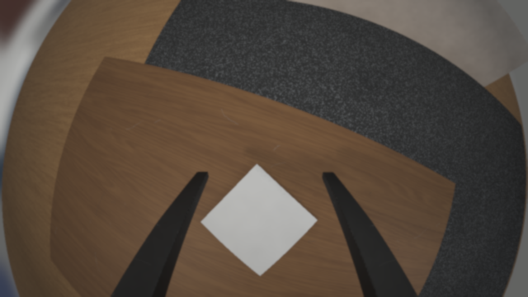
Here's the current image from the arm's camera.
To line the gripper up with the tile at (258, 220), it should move 0.6 cm to the left and 6.1 cm down.
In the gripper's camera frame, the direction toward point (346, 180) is down.
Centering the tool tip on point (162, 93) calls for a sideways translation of 12.1 cm to the left.
